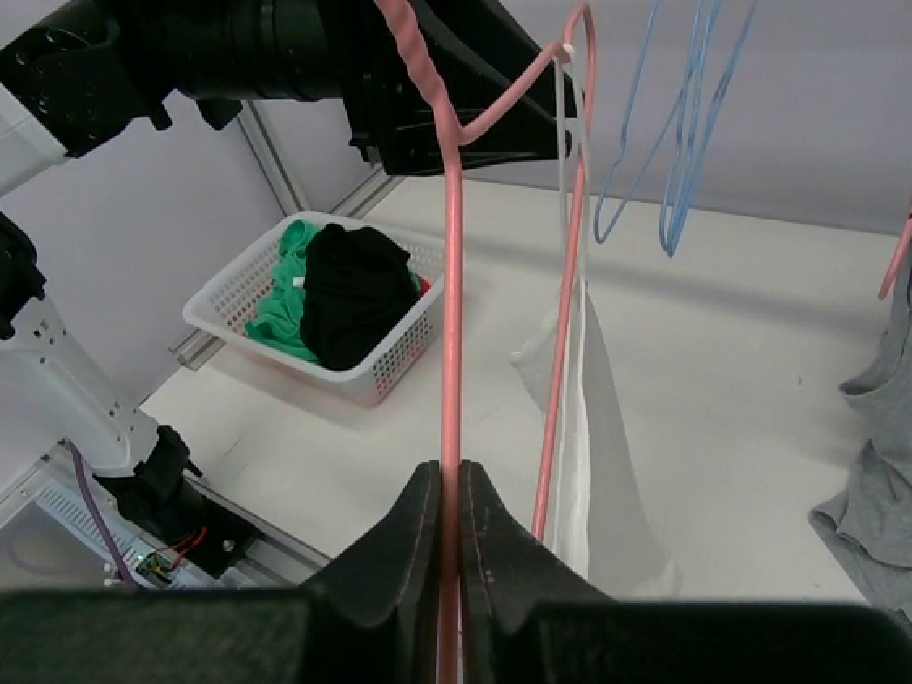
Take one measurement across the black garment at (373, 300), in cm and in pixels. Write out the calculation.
Actual size ≈ 13.5 cm
Edges: (306, 295), (414, 304)
Apparent size = sqrt((414 - 306)^2 + (304 - 295)^2) = 108 px
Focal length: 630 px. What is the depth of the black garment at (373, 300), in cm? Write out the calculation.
Distance from the camera = focal length * actual size / apparent size = 630 * 13.5 / 108 = 78.8 cm
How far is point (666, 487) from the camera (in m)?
0.66
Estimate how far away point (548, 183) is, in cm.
108.7
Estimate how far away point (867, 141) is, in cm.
78.3
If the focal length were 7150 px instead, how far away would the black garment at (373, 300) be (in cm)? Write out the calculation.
Distance from the camera = focal length * actual size / apparent size = 7150 * 13.5 / 108 = 893.8 cm
